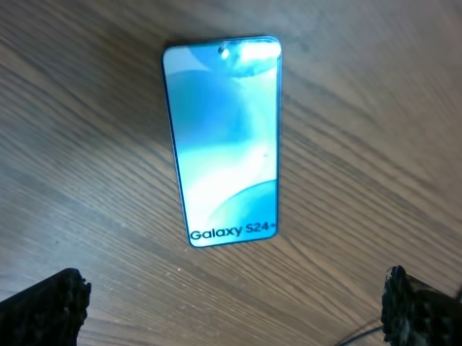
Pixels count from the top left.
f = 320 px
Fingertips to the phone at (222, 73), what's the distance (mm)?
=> 145 millimetres
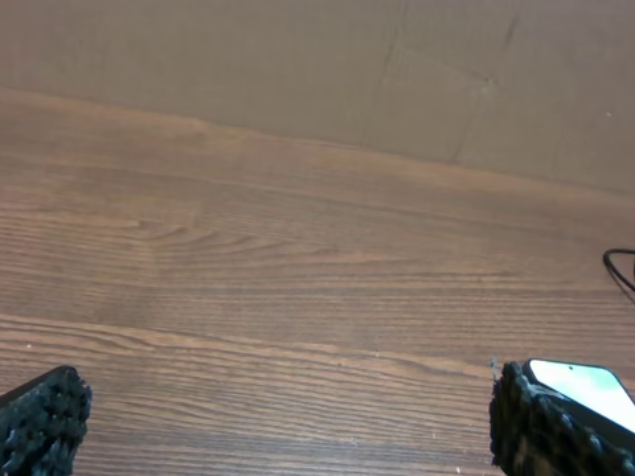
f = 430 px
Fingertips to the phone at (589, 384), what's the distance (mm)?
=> 329 millimetres
